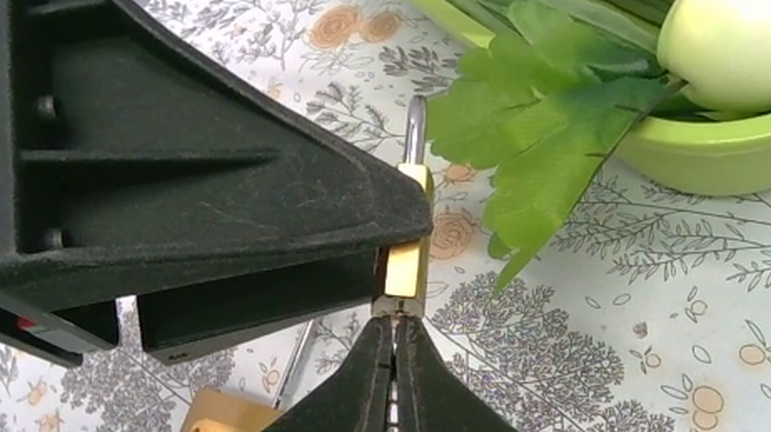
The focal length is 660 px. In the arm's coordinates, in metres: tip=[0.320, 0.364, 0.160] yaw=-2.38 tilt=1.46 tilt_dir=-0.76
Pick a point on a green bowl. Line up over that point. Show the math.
Green bowl: pixel (740, 157)
Spot straight below the gripper: (395, 333)
Error right in the image: about 0.090 m
Error up in the image: about 0.083 m
Image right, in the arm's axes = (cos(yaw), sin(yaw)) = (cos(-2.38), sin(-2.38)) = (-0.724, -0.690)
Image up, in the arm's axes = (-sin(yaw), cos(yaw)) = (0.690, -0.724)
Move = error right * image right + error up * image up = 0.090 * (-0.724, -0.690) + 0.083 * (0.690, -0.724) = (-0.008, -0.122) m
New position = tip + move = (0.320, 0.364) + (-0.008, -0.122) = (0.312, 0.242) m
Distance to move = sqrt((-0.008)^2 + (-0.122)^2) = 0.122 m
Lined up before the move (within 0.02 m)? 0.122 >= 0.02, so no
